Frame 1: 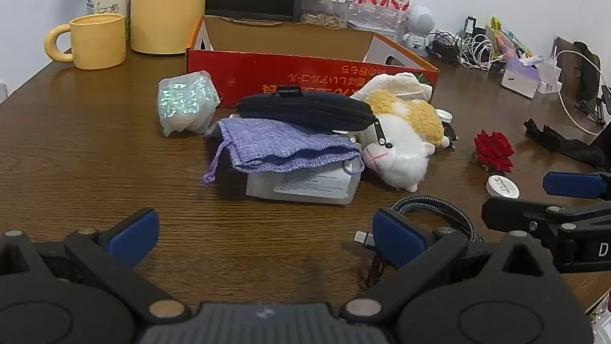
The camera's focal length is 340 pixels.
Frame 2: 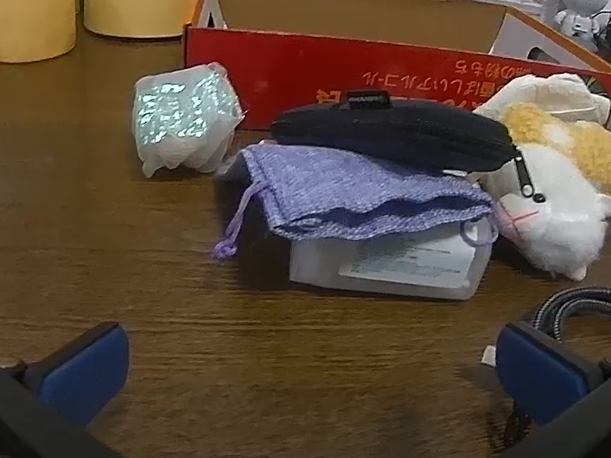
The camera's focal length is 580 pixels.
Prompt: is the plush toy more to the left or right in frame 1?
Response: right

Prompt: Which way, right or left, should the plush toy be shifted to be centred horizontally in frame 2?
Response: left

